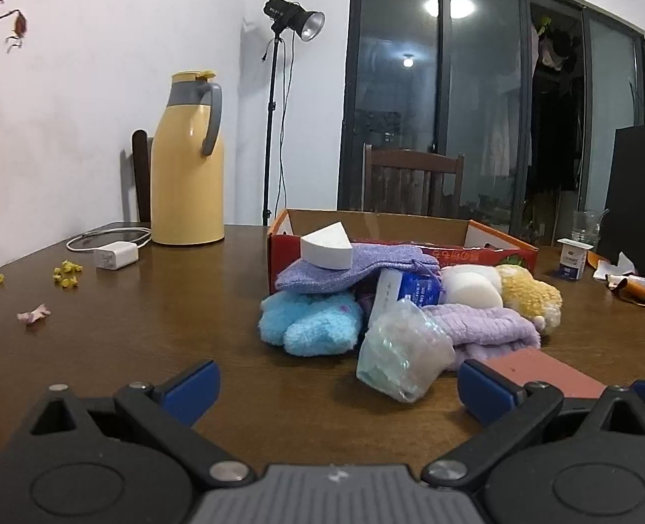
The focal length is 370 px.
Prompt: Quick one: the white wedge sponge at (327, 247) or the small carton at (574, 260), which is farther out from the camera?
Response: The small carton

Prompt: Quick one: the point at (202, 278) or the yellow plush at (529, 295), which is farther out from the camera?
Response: The point at (202, 278)

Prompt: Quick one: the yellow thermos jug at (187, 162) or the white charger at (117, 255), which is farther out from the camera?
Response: The yellow thermos jug

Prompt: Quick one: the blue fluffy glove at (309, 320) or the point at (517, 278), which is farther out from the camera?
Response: The point at (517, 278)

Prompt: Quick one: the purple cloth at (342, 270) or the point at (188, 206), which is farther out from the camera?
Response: The point at (188, 206)

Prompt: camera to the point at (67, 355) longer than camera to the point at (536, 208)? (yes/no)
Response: No

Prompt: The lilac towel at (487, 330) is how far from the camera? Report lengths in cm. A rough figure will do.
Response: 27cm

